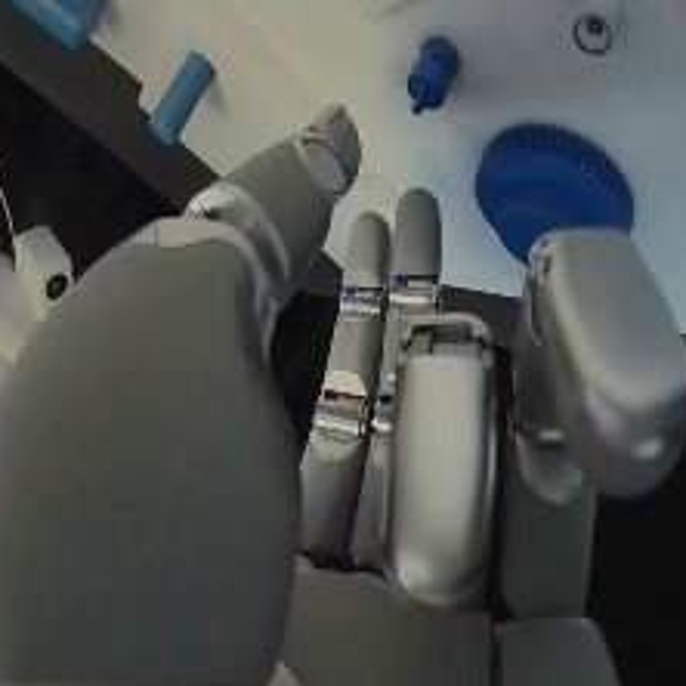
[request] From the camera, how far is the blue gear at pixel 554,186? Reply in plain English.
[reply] The blue gear at pixel 554,186 is at a depth of 137 mm.
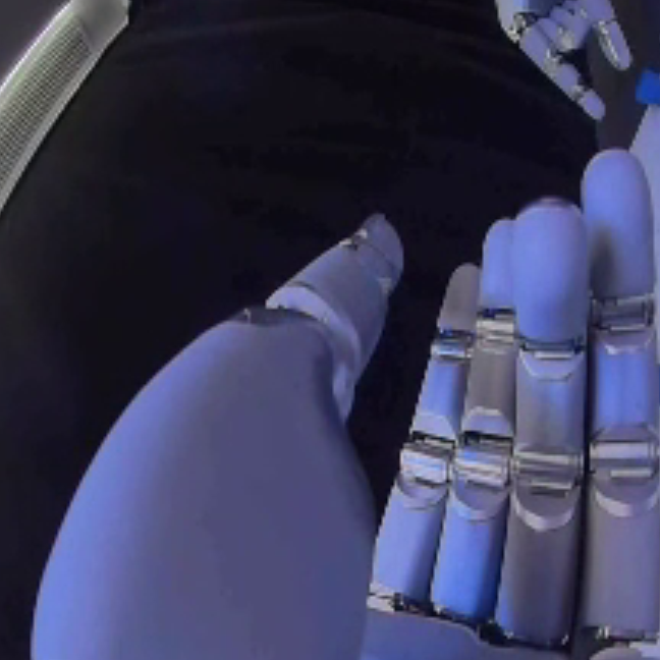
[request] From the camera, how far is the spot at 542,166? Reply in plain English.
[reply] The spot at 542,166 is at a depth of 751 mm.
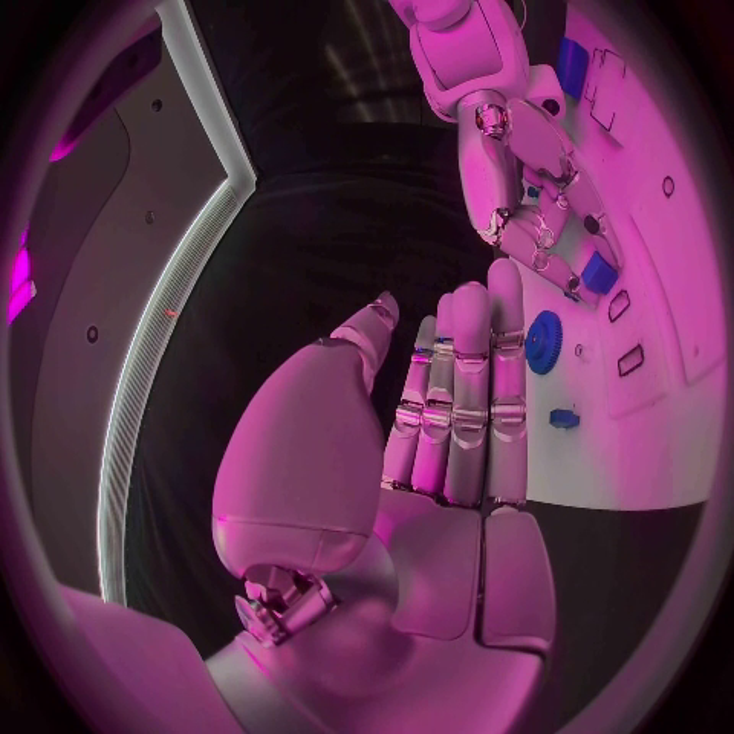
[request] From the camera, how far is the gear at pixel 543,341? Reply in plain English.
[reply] The gear at pixel 543,341 is at a depth of 185 mm.
